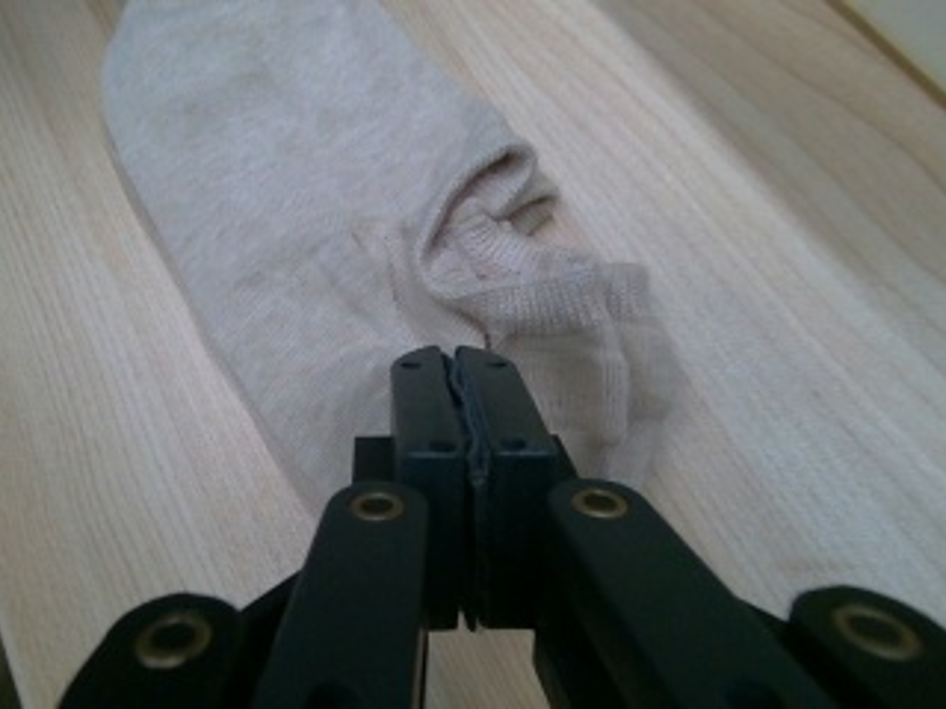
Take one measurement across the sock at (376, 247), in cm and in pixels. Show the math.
True span ≈ 8.7 cm
Edges: (211, 347), (533, 154)
Apparent span = √((533 - 211)² + (347 - 154)²) = 375 px
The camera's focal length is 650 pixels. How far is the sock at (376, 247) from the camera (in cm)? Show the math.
Depth = focal length × true span / apparent span = 650 × 8.7 / 375 = 15.1 cm
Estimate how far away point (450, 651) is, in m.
0.13
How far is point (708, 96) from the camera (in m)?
0.15
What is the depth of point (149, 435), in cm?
15.0
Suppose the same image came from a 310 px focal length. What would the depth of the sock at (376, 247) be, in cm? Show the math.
Depth = focal length × true span / apparent span = 310 × 8.7 / 375 = 7.2 cm
